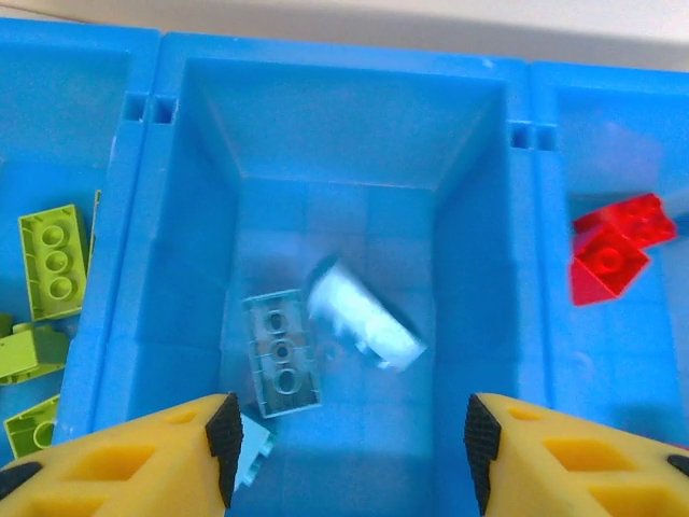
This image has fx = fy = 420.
**Question:** If the photo were rotated 180 degrees, which side would the green brick located at (32, 352) end up on, left or right?
**Answer:** right

**Question:** Pushing a blind up over this picture from the bottom, which disappears first: the lime green lego located at (54, 236) or the green brick located at (32, 352)?
**Answer:** the green brick

**Question:** Suppose the photo fades out column by column, beginning on the left. Is the lime green lego located at (54, 236) gone before the middle of the picture?
**Answer:** yes

**Question:** After turning this image 90 degrees to the left, is the green brick located at (32, 352) in the top or bottom half?
**Answer:** bottom

**Question:** Hooking the lime green lego located at (54, 236) and towing it leftward across the picture would take it which way, toward the centre or away from the centre?
**Answer:** away from the centre

